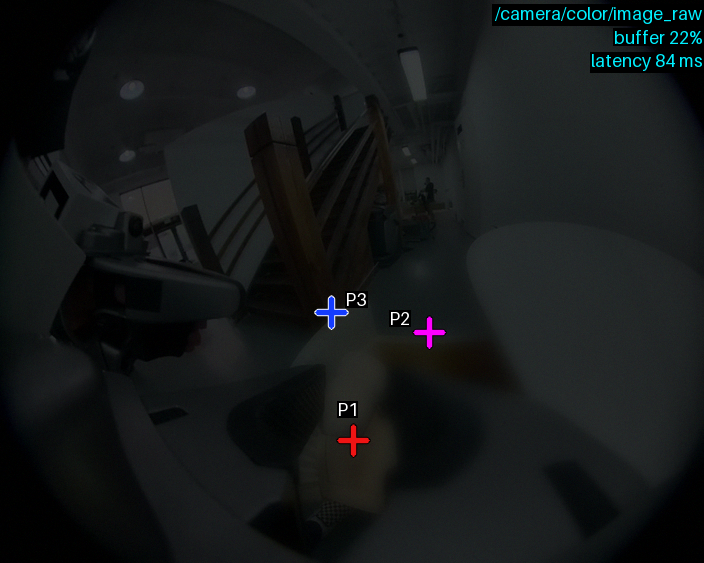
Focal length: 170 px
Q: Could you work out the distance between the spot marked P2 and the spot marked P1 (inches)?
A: ~39.4 inches.
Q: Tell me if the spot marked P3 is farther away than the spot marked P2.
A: No.
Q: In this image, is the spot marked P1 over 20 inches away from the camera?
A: No.
